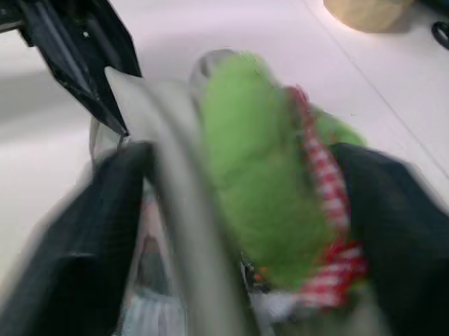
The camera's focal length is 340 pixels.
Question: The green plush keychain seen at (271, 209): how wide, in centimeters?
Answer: 2.4 cm

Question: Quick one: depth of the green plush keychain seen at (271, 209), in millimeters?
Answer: 82 mm

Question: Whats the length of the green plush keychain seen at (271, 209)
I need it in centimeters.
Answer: 6.5 cm

